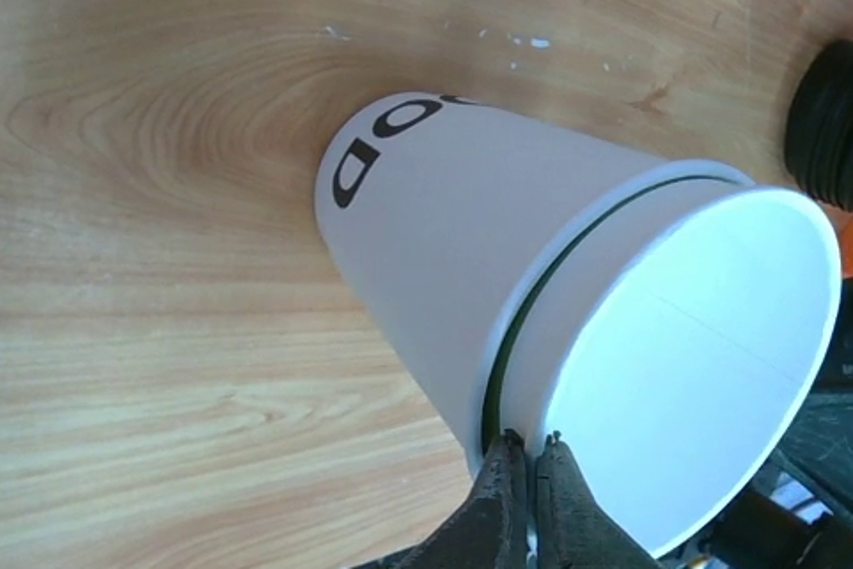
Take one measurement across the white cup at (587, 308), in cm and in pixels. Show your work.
True size: about 14.1 cm
Endpoints: (317, 183), (796, 406)
Apparent size = sqrt((796 - 317)^2 + (406 - 183)^2) = 528 px
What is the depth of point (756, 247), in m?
0.166
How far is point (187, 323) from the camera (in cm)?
21.1
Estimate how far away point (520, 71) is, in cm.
25.8
